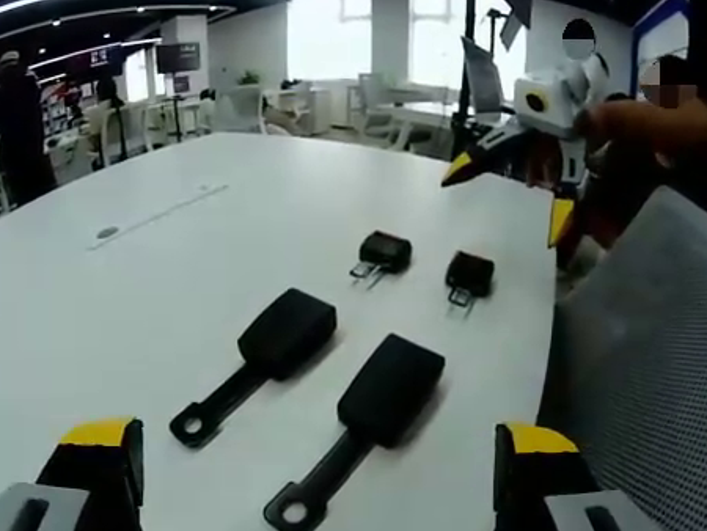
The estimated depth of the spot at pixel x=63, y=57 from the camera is 332 cm.
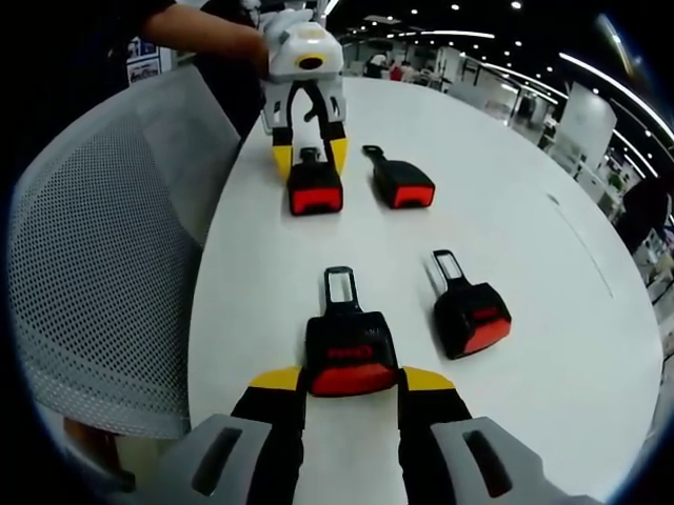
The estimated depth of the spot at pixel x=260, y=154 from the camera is 30 cm.
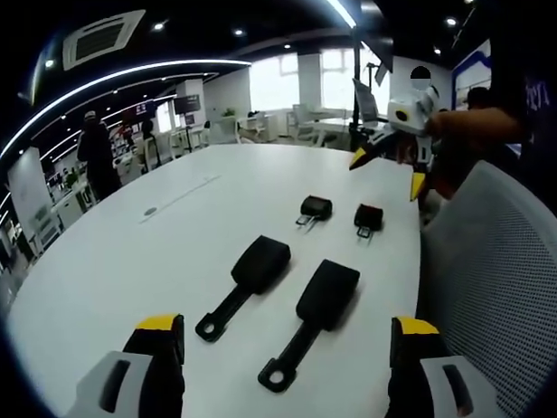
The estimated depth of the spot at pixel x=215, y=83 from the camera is 508 cm.
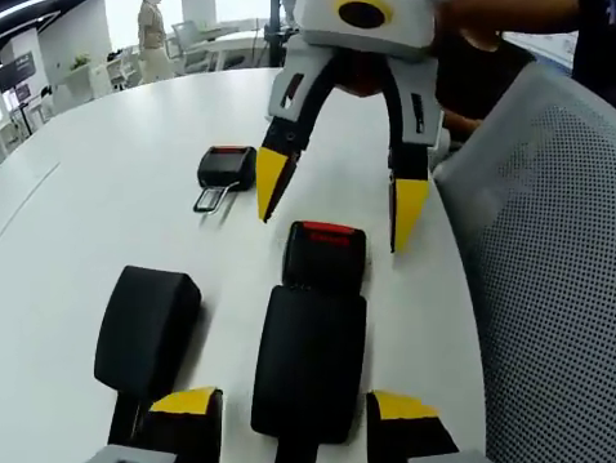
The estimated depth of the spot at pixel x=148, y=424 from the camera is 6 cm.
